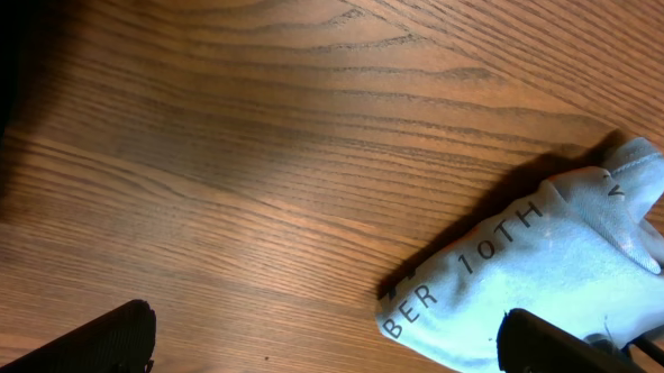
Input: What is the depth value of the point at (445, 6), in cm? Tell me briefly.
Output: Seen from the camera, the point at (445, 6) lies at a depth of 19.3cm.
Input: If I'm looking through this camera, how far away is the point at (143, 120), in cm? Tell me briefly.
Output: In camera coordinates, the point at (143, 120) has a depth of 20.1cm.
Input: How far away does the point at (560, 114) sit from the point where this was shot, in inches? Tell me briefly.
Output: The camera sees the point at (560, 114) at a depth of 9.0in.
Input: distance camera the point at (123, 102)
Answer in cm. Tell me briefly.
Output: The point at (123, 102) is at a depth of 19.5cm.
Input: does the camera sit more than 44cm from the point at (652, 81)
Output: No
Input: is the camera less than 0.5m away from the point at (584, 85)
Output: Yes
